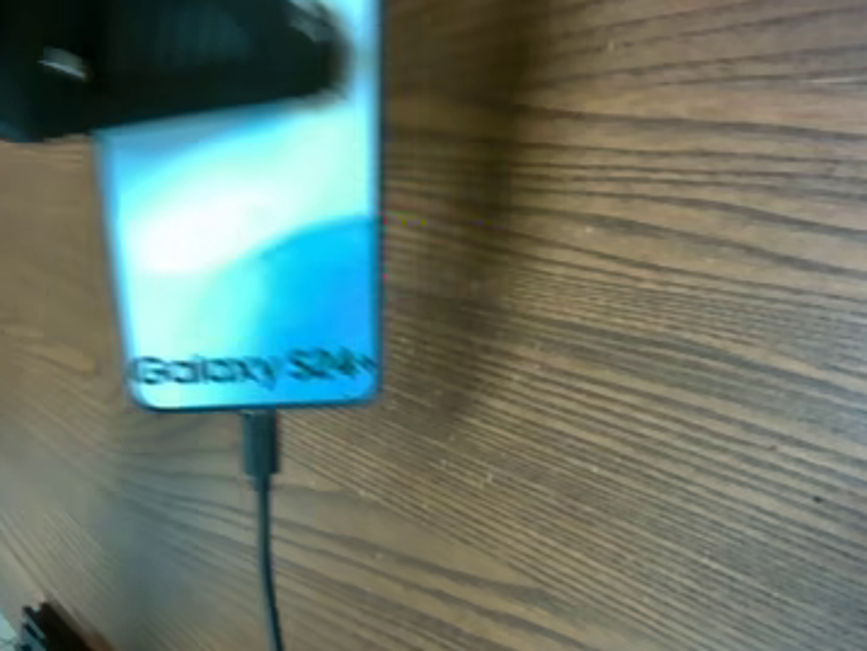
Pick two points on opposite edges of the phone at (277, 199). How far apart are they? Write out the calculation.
Real size ≈ 7.5 cm
Edge pixels: (105, 199), (379, 199)
Size in the image = 379 - 105 = 274 px
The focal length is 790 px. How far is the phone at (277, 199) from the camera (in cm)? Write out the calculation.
Distance from the camera = focal length × real size / size in the image = 790 × 7.5 / 274 = 21.6 cm
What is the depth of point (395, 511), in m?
0.321
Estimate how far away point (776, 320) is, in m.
0.211
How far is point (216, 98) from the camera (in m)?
0.191
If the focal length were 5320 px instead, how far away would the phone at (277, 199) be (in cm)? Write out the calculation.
Distance from the camera = focal length × real size / size in the image = 5320 × 7.5 / 274 = 145.6 cm
